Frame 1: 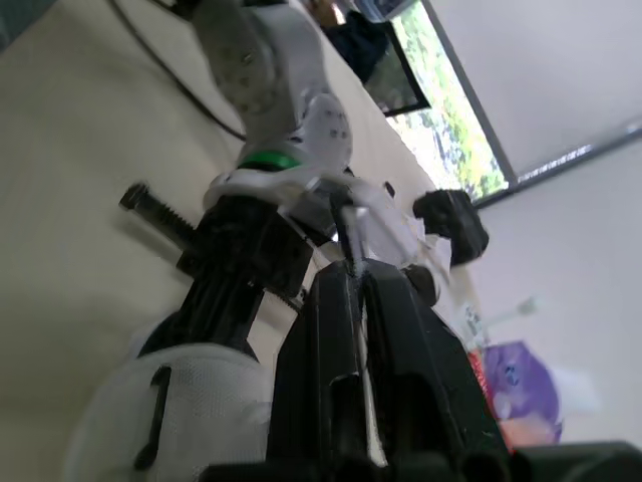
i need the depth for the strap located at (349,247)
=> About 9.8 cm.
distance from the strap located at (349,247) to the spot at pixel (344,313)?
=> About 2.7 cm apart.
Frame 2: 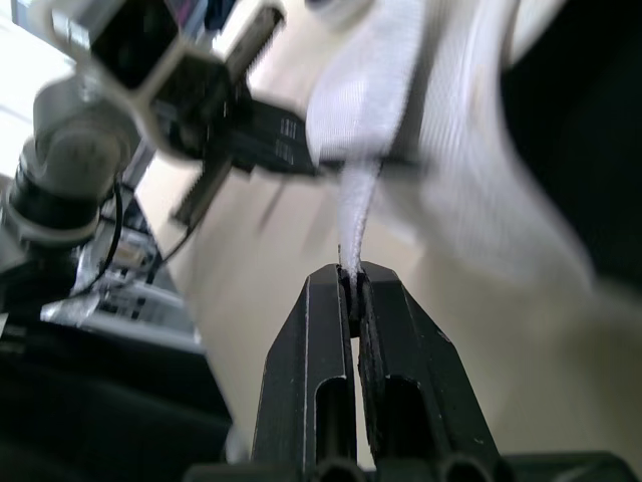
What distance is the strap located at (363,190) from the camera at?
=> It's about 8.7 cm away.
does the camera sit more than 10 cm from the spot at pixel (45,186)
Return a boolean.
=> true
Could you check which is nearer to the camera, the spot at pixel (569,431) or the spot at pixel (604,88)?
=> The spot at pixel (604,88) is closer.
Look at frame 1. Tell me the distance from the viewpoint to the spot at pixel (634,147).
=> Roughly 94.4 cm from the viewpoint.
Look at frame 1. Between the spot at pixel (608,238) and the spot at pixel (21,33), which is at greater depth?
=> The farther one is the spot at pixel (608,238).
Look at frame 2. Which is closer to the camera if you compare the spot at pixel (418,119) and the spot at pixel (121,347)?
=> The closer one is the spot at pixel (418,119).
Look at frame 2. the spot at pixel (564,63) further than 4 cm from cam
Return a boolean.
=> true
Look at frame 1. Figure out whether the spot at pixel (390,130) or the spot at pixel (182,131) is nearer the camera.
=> The spot at pixel (182,131).
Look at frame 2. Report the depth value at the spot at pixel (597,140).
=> I'd say 8.3 cm.
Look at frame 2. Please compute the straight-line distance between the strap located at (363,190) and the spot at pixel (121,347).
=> My estimate is 83.2 cm.
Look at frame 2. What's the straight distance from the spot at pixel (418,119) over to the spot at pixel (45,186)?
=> That's roughly 27.7 cm.
